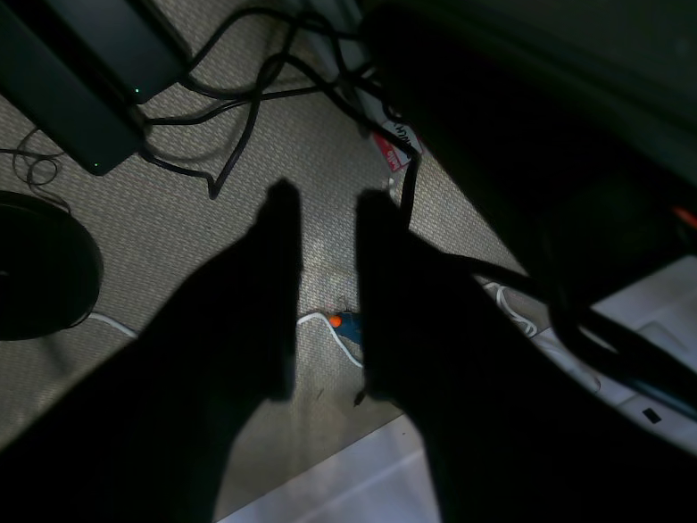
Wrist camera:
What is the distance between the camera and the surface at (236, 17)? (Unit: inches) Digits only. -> 20.4
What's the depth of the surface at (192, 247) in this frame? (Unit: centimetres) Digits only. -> 68.4
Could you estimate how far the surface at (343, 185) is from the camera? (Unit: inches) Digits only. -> 27.4
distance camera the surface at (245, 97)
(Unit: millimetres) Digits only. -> 576
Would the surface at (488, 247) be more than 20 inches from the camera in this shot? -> yes
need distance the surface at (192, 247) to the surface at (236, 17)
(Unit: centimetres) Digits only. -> 31.2
